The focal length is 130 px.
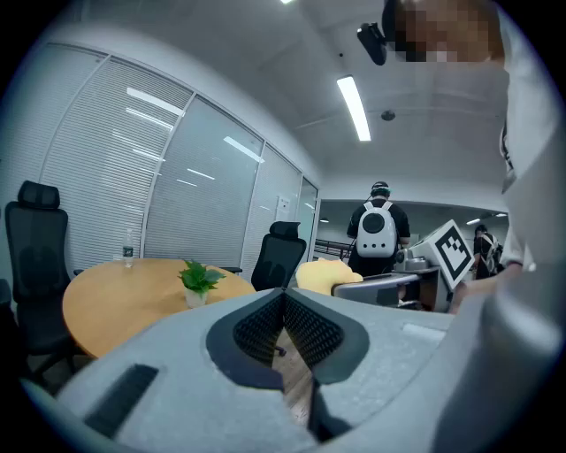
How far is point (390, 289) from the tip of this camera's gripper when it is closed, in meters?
0.115

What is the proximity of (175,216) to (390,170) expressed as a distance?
391.8 centimetres

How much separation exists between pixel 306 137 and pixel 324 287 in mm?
3344

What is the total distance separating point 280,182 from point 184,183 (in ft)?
4.795

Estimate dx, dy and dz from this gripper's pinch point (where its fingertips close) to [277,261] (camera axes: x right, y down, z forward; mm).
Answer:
(-73, 288, 1080)

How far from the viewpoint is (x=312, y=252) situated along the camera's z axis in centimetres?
333.9

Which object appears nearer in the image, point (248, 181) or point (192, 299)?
point (192, 299)

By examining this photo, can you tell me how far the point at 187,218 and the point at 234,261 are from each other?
77.6cm

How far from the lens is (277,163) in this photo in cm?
209.0

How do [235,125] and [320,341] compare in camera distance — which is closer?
[320,341]

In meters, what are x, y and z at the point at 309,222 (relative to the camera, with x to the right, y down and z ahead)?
(0.621, -0.038, 3.204)

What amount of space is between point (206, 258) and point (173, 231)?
17.71 inches

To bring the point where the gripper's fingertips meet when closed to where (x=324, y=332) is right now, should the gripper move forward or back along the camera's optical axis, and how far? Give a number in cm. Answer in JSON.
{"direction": "back", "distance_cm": 4.4}

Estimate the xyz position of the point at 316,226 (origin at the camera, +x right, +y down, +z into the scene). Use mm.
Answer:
(816, 51, 3375)

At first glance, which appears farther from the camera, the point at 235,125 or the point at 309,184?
the point at 309,184

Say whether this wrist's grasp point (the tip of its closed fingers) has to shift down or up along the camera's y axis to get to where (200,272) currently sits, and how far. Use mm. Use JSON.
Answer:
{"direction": "down", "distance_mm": 154}

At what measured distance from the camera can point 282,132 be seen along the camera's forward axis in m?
2.126

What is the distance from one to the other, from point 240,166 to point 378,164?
308.9cm

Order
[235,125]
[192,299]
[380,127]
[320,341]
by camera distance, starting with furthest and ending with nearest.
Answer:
1. [380,127]
2. [235,125]
3. [192,299]
4. [320,341]

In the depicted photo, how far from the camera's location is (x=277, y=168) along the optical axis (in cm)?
209.6

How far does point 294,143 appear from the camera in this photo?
2.411 m

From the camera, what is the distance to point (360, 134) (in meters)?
1.803

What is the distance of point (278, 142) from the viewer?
2060 millimetres

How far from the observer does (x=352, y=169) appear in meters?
3.028

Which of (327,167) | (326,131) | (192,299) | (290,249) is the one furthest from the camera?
(327,167)

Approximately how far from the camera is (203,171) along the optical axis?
1.214 metres

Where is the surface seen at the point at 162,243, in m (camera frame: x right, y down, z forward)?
(-1.096, 0.178, 0.950)
